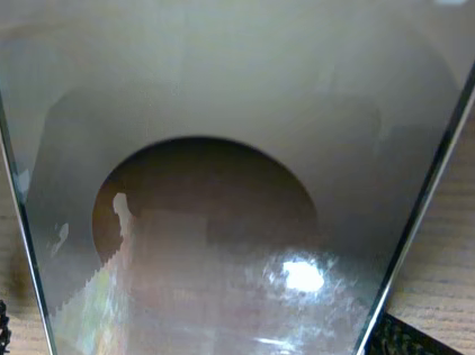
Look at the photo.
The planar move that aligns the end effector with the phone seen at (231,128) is 0.008 m to the right and 0.055 m up.
